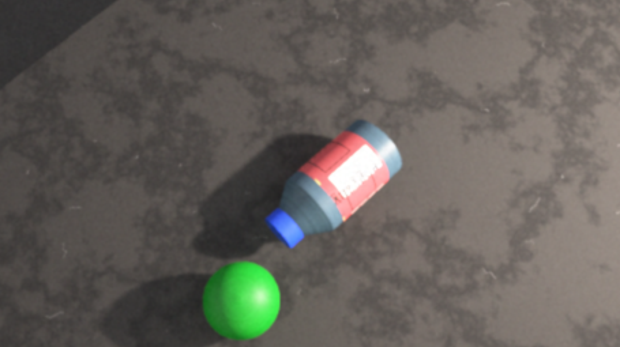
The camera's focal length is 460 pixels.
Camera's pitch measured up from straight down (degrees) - 19 degrees
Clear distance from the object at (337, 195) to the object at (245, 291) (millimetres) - 26 mm
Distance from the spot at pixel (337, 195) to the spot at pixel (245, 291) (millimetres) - 97 mm
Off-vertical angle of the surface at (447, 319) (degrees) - 90 degrees
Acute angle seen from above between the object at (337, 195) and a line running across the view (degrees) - 43 degrees
